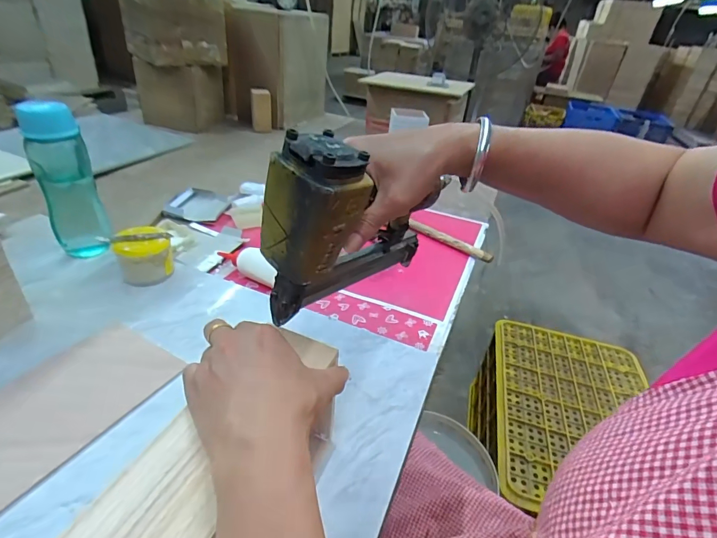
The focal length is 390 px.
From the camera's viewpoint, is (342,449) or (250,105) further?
(250,105)

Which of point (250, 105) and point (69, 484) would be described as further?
point (250, 105)

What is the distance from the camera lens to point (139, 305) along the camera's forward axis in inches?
22.88

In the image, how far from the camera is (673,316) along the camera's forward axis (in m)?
1.835

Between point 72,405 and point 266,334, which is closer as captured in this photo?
point 266,334

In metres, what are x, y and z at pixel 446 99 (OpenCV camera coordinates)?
(0.294, -0.570, 1.325)

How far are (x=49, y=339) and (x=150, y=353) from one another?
141 mm

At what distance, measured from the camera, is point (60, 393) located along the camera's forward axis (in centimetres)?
43.6

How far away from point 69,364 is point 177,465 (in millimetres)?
310

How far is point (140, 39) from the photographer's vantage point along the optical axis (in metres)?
1.238

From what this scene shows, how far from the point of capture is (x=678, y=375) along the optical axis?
0.214 meters

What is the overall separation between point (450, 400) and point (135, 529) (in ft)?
4.255

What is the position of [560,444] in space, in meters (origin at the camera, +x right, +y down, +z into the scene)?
(0.461, 0.400, 0.900)

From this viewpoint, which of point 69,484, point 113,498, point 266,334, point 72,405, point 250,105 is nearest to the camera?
point 113,498

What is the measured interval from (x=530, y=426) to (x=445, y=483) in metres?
0.555

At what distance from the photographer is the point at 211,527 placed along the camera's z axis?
22.5cm

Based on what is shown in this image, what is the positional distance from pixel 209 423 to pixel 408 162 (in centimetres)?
23.8

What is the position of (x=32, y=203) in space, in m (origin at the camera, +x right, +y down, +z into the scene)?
(-0.690, -0.139, 0.836)

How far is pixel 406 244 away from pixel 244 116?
51.01 inches

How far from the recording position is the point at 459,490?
476 millimetres

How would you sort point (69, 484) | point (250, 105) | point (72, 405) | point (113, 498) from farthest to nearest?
point (250, 105), point (72, 405), point (69, 484), point (113, 498)

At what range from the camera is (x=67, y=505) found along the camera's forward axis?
35.2 cm

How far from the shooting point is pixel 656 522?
15.7 cm
